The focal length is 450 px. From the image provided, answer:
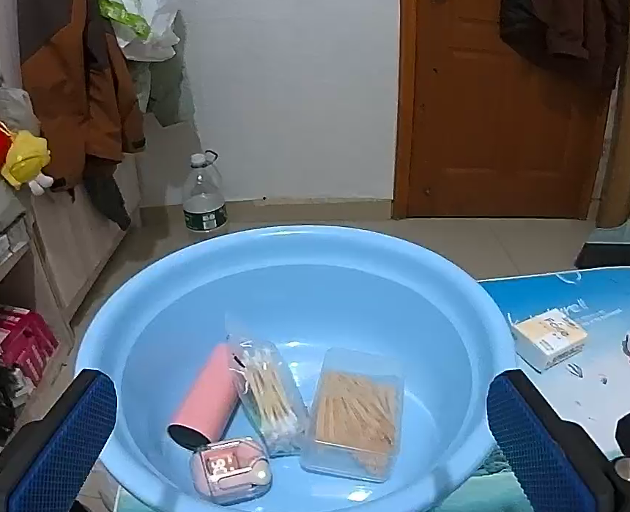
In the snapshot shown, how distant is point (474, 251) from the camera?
1563 mm

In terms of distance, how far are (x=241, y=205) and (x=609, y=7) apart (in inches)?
61.80

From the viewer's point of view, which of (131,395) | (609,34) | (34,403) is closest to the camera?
(131,395)

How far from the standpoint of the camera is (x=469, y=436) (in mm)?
187

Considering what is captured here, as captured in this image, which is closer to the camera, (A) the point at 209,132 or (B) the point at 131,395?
(B) the point at 131,395

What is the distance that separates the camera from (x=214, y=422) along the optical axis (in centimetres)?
28.3

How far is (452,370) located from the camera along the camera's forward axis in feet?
0.923

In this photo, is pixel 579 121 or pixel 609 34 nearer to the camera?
pixel 609 34

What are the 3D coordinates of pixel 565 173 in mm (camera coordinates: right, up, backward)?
(1052, 334, -1654)

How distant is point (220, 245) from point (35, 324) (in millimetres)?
894

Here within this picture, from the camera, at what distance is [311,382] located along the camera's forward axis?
34.6 cm

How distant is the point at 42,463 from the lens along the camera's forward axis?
0.227ft

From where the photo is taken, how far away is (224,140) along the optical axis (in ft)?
5.277

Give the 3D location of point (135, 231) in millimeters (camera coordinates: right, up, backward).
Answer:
(-718, 97, -1708)

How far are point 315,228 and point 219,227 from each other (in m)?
1.319

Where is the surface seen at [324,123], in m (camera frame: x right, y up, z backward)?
(0.037, 0.479, -1.582)

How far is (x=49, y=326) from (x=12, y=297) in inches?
5.09

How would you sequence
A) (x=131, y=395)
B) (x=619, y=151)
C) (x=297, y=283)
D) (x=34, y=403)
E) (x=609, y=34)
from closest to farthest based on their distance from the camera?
(x=131, y=395)
(x=297, y=283)
(x=34, y=403)
(x=609, y=34)
(x=619, y=151)

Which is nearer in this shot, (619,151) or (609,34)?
(609,34)

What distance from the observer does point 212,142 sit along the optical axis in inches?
63.43

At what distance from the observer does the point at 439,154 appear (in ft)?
5.344

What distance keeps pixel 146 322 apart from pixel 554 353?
0.323m

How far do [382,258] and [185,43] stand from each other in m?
1.390
